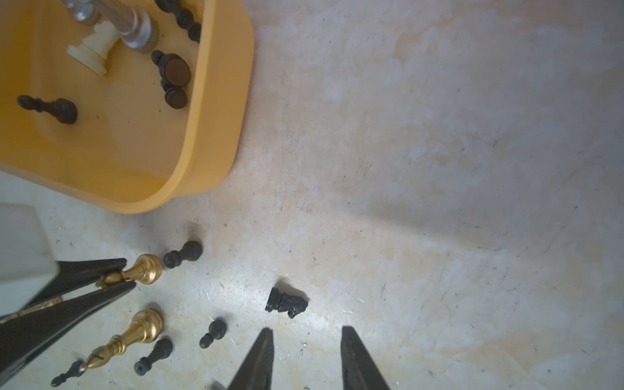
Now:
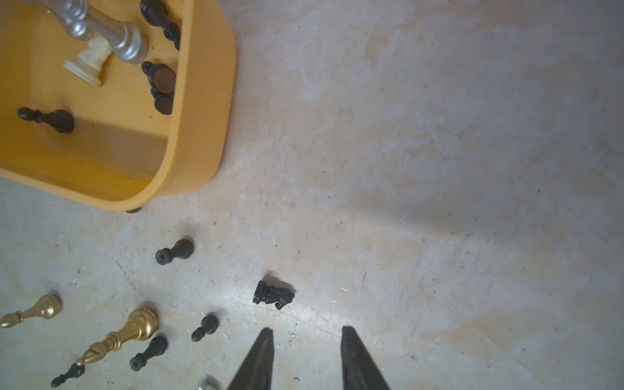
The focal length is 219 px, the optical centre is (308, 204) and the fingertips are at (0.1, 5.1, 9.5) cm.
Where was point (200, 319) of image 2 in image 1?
[207, 323]
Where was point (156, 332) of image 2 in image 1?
[161, 335]
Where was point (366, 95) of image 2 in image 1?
[393, 97]
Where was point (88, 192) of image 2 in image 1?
[94, 190]
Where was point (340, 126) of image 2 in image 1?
[364, 128]
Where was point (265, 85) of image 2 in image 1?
[284, 81]
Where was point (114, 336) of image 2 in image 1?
[119, 340]
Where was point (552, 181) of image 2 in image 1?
[591, 197]
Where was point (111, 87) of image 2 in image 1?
[118, 76]
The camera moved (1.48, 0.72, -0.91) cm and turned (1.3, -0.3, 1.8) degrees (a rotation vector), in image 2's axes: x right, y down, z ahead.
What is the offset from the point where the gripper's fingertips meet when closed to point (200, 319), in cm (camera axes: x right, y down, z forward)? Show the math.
Same point in image 1: (207, 323)
Lens distortion: small
Corrected for the turn = (207, 323) rotated by (-1.3, 0.3, -1.8) degrees = (211, 332)
Shift in y = 332 - 319 = 13 px
Pixels from centre = 332 - 204 = 128 px
Depth = (focal length · move down - pixels from centre · move ahead) / shift = (219 · 0.72 - 128 · (-0.91)) / 13 = (157.68 - (-116.48)) / 13 = 274.16 / 13 = 21.1 cm
Right of the camera ≈ -10.4 cm
Down from the camera ≈ 10.4 cm
Offset = (right, down, depth) - fingertips = (-10.4, 10.4, 21.1) - (0.1, 5.1, 9.5) = (-10.5, 5.3, 11.6) cm
Between the fingers? no
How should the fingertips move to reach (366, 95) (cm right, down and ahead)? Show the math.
Same point in image 1: (393, 97)
Lens distortion: small
Corrected for the turn = (393, 97) rotated by (-1.3, 0.3, -1.8) degrees = (390, 100)
Shift in x = 390 - 366 = 24 px
Pixels from centre = 390 - 308 = 82 px
Depth = (focal length · move right - pixels from centre · move ahead) / shift = (219 · 1.48 - 82 · (-0.91)) / 24 = (324.12 - (-74.62)) / 24 = 398.74 / 24 = 16.6 cm
Right of the camera ≈ 4.4 cm
Down from the camera ≈ -7.7 cm
Offset = (right, down, depth) - fingertips = (4.4, -7.7, 16.6) - (0.1, 5.1, 9.5) = (4.3, -12.8, 7.1) cm
Between the fingers? no
